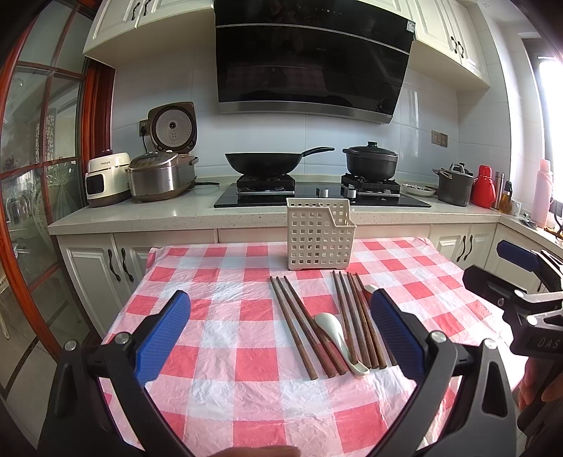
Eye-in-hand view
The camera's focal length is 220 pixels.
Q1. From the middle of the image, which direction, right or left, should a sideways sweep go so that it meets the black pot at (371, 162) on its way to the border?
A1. Right

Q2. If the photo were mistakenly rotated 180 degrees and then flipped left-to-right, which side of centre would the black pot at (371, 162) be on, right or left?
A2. Right

